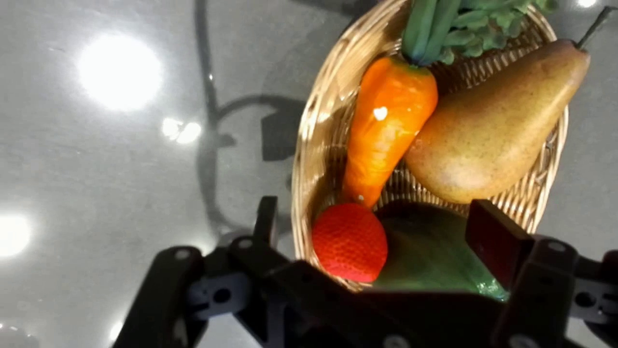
Taking horizontal pixel position as a number rising toward the right, does the red dimpled fruit located at (350,241) score lower than the brownish pear?
1. no
2. yes
-> 2
A curtain is raised over the photo from its bottom edge. Which of the green pepper located at (425,247) or the orange carrot gets covered first?
1. the orange carrot
2. the green pepper
-> 2
Suppose a haze effect is added that grows stronger toward the top of the picture; which of the brownish pear or the red dimpled fruit located at (350,241) looks hazier?
1. the brownish pear
2. the red dimpled fruit
-> 1
After mirroring the image left-to-right, which would appear higher, the red dimpled fruit located at (350,241) or the orange carrot?
1. the orange carrot
2. the red dimpled fruit
-> 1
Does moving the red dimpled fruit located at (350,241) a short way to the right in the image take it farther from the brownish pear?
1. no
2. yes
-> 1
